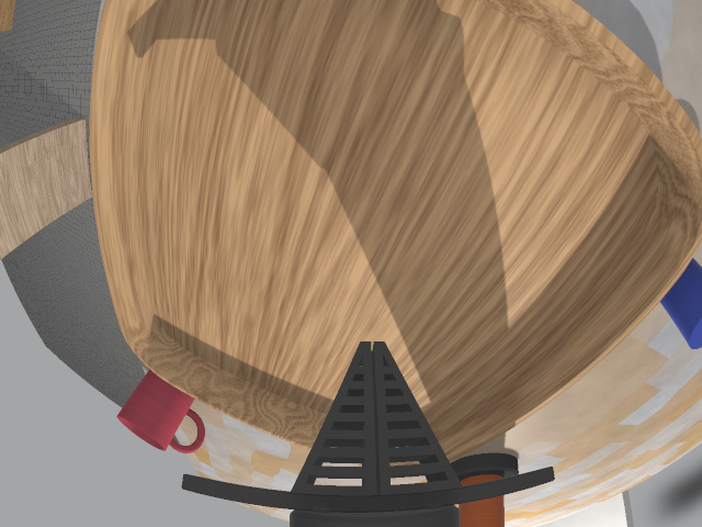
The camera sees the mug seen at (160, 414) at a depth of 25.9cm.
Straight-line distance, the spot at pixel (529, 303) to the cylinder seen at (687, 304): 9.5cm.
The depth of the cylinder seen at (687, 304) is 8.5cm.
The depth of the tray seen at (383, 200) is 14.1cm.
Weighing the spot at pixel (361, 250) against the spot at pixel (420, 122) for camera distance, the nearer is the spot at pixel (420, 122).
